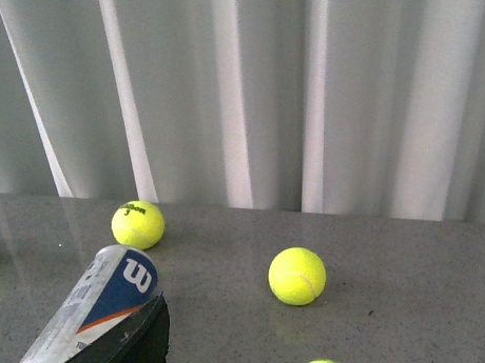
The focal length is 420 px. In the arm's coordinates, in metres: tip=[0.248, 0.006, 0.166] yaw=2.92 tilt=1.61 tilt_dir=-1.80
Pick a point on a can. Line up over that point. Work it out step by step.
Can: at (86, 318)
Where the gripper would land: below the image
Offset right in the image ≈ -0.207 m
Offset up in the image ≈ 0.212 m
Image right, in the arm's axes = (cos(yaw), sin(yaw)) = (cos(2.92), sin(2.92)) = (-0.976, 0.220)
Image up, in the arm's axes = (-sin(yaw), cos(yaw)) = (-0.220, -0.976)
Move = offset right · image right + offset up · image up = -0.207 · (-0.976, 0.220) + 0.212 · (-0.220, -0.976) = (0.155, -0.252) m
Target = tip + move = (0.248, 0.006) + (0.155, -0.252) = (0.403, -0.246) m
Distance to move = √(0.155² + (-0.252)²) = 0.296 m
Already lined up (within 0.02 m)? 0.296 ≥ 0.02, so no
